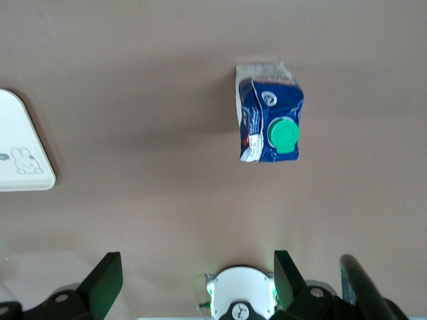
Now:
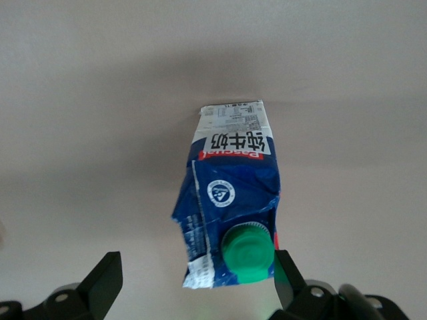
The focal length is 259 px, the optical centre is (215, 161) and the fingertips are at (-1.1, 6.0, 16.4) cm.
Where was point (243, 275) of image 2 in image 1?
[280, 146]
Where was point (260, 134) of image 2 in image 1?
[286, 76]
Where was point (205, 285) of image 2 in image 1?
[256, 155]
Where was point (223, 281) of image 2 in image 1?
[267, 152]
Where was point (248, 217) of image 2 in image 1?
[284, 113]
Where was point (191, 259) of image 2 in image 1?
[251, 133]
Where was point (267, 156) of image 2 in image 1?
[293, 85]
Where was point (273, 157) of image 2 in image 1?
[297, 86]
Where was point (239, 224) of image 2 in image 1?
[279, 116]
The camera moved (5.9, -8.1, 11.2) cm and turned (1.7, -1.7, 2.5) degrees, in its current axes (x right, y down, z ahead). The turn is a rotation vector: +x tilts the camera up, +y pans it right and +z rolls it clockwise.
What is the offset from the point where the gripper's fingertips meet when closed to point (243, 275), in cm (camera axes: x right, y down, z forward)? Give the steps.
Match in image 1: (280, 146)
Lens distortion: small
With the camera's turn undone = (280, 146) rotated by (-1.7, 1.7, -2.5) degrees = (288, 151)
Parallax in y = 151 - 275 = -124 px
Pixels from centre = 151 - 161 = -10 px
Depth = (focal length · move down - pixels from centre · move ahead) / parallax = (259 · (-8.1) - (-10) · 11.2) / (-124) = (-2097.9 - (-112)) / (-124) = -1985.9 / (-124) = 16.0 cm
Right of the camera = (x - centre x) · depth / focal length = (243 - 215) · 16.0 / 259 = 1.7 cm
Down from the camera = (y - centre y) · depth / focal length = (275 - 161) · 16.0 / 259 = 7.0 cm
From the fingertips = (right, down, depth) - fingertips = (1.7, 7.0, 16.0) - (-1.1, 6.0, 16.4) = (2.8, 1.0, -0.4) cm
If I closed now, would that point be between the fingertips? maybe
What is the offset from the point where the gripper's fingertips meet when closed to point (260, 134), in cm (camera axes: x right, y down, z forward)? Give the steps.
Match in image 1: (286, 76)
Lens distortion: small
With the camera's turn undone = (286, 76) rotated by (-1.7, 1.7, -2.5) degrees = (290, 81)
Parallax in y = 81 - 134 = -53 px
Pixels from centre = 81 - 161 = -80 px
Depth = (focal length · move down - pixels from centre · move ahead) / parallax = (259 · (-8.1) - (-80) · 11.2) / (-53) = (-2097.9 - (-896)) / (-53) = -1201.9 / (-53) = 22.7 cm
Right of the camera = (x - centre x) · depth / focal length = (260 - 215) · 22.7 / 259 = 3.9 cm
Down from the camera = (y - centre y) · depth / focal length = (134 - 161) · 22.7 / 259 = -2.4 cm
From the fingertips = (right, down, depth) - fingertips = (3.9, -2.4, 22.7) - (-1.1, 6.0, 16.4) = (5.0, -8.4, 6.3) cm
If I closed now, would that point be between the fingertips? no
